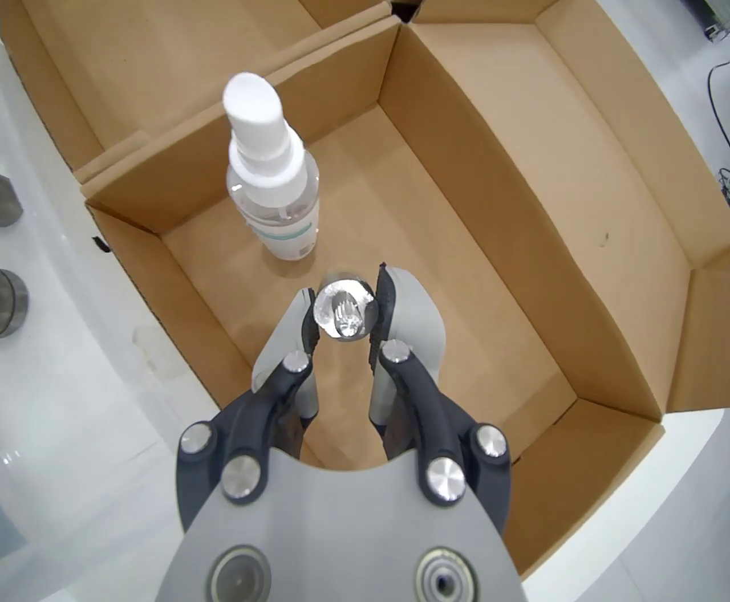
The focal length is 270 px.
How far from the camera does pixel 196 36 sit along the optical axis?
207 millimetres

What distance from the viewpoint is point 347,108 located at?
0.661 feet

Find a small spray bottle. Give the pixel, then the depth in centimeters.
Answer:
[273, 188], 9.7 centimeters

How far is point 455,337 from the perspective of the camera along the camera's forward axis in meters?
0.22

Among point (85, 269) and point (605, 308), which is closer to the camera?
point (605, 308)

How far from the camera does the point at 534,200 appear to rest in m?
0.16

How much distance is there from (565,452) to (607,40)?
374mm

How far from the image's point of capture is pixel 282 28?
8.51 inches

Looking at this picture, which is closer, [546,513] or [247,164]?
[247,164]

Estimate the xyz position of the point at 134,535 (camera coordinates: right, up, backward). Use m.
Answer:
(-0.160, -0.181, -0.186)

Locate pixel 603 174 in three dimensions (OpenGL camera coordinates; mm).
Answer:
(206, 97, -207)

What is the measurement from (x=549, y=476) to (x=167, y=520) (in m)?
0.28

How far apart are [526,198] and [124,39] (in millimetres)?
332

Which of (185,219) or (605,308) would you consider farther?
(185,219)

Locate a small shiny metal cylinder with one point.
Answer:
(343,314)

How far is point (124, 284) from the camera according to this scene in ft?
0.64

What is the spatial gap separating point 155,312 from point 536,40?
0.38 metres

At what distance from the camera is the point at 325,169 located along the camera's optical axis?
21.3cm

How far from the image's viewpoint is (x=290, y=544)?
0.05m
